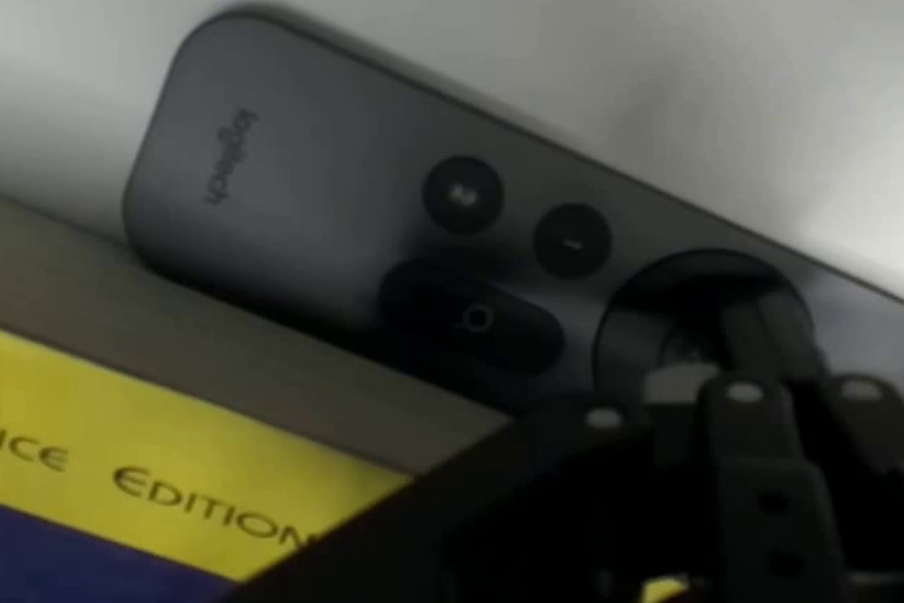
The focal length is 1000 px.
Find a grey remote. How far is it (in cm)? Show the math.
Location: (340, 199)
Opposite edges: (482, 401), (582, 157)
Size in pixels = √((582 - 482)² + (401 - 157)²) = 264 px
Real size ≈ 4.5 cm
Distance = focal length · real size / size in pixels = 1000 · 4.5 / 264 = 17.0 cm
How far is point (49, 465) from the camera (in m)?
0.13
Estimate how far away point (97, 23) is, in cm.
16.0
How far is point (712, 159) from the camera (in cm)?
17.2
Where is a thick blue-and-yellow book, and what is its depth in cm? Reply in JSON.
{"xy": [11, 446], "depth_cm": 13.2}
